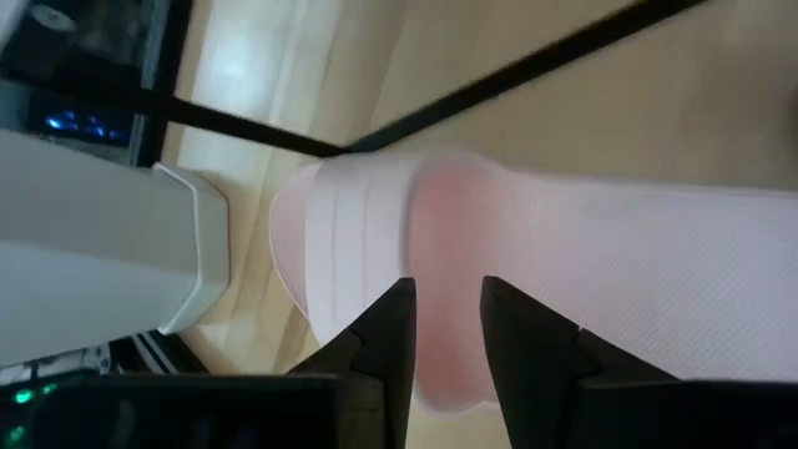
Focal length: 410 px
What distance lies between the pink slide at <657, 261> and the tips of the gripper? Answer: From the fingertips, the distance to the pink slide at <657, 261> comes to 0.084 meters.
